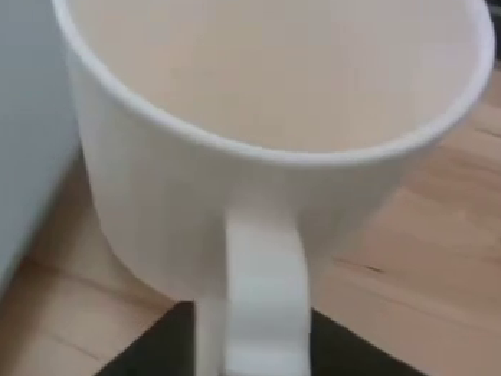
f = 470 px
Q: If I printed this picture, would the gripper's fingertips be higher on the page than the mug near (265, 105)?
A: no
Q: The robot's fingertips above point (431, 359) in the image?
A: yes
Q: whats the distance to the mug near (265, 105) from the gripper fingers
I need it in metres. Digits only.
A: 0.077
